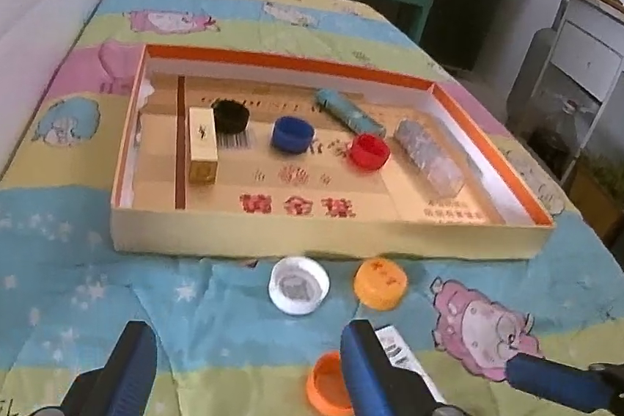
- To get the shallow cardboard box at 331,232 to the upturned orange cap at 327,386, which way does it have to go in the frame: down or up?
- Down
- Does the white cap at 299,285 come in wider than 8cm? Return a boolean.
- False
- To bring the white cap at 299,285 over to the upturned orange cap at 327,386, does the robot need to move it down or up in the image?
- Down
